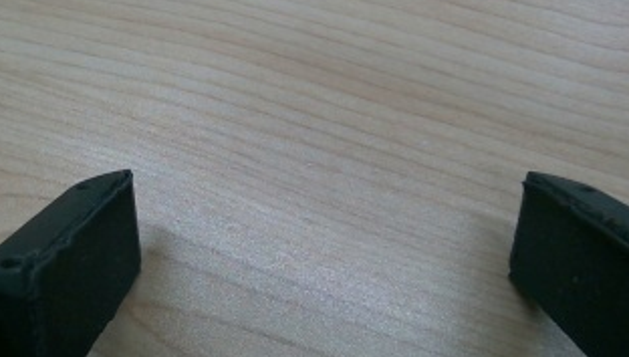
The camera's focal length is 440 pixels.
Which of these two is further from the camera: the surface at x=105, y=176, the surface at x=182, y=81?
the surface at x=182, y=81

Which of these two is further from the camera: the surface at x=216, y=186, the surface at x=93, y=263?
the surface at x=216, y=186

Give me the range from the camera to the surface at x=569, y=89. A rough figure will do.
~13 cm

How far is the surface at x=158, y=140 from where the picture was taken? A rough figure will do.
~12 cm

